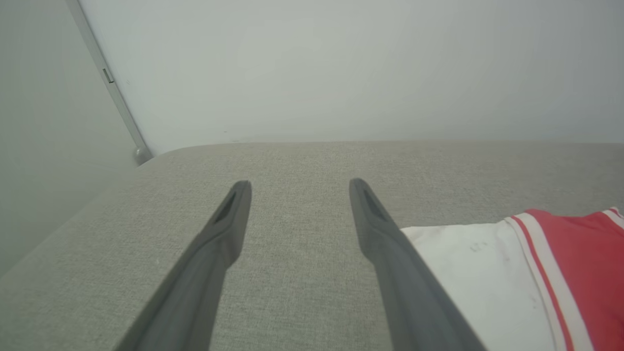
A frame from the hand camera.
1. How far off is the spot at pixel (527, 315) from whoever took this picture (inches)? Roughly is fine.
about 6 inches
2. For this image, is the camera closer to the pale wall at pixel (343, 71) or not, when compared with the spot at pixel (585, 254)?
no
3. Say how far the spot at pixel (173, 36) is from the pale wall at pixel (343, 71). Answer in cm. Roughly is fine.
about 41 centimetres
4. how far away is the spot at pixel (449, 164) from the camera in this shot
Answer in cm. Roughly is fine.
about 32 centimetres
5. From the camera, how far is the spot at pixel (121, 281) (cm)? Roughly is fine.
about 22 centimetres
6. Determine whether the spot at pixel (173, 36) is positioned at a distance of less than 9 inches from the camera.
no
